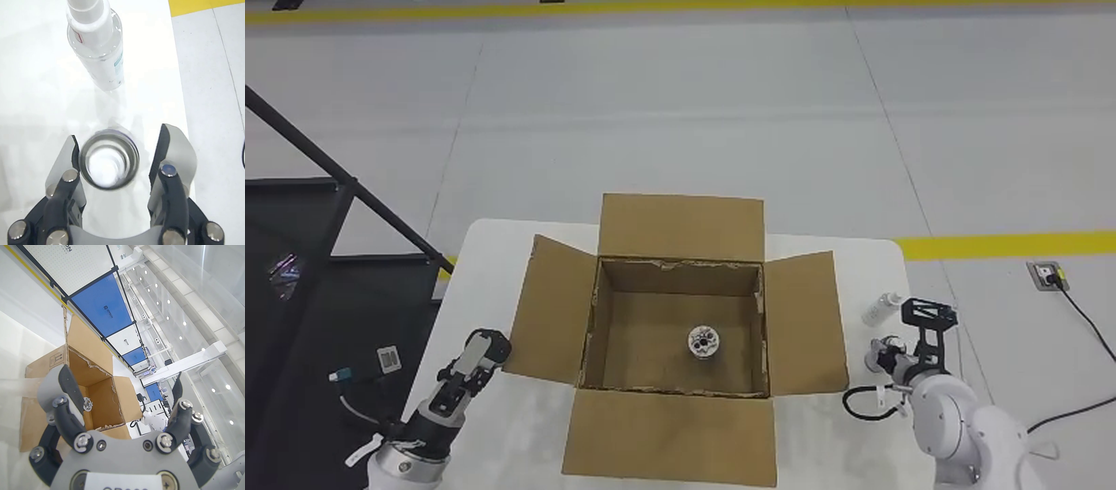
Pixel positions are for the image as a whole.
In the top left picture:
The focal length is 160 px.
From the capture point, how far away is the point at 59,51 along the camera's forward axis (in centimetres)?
20.6

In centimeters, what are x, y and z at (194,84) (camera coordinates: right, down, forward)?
(34.1, -17.5, 73.5)

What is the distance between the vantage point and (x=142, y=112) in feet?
0.670

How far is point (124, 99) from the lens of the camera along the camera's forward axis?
0.671 ft

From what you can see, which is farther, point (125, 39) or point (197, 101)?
point (197, 101)

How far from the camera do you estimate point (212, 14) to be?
738mm

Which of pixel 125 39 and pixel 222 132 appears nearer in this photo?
pixel 125 39

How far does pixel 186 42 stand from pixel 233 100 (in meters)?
0.360

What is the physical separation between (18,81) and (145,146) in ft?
0.625

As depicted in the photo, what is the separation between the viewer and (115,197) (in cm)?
20.6

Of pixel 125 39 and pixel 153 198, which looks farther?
pixel 125 39

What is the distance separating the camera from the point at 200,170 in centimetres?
73.4

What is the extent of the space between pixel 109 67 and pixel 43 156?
0.511ft

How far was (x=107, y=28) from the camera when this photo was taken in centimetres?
8.8

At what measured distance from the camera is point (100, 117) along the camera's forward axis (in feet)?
0.674

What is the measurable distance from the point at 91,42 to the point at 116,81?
0.271ft

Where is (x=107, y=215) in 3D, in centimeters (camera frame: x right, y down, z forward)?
(-2.2, 12.7, 20.7)
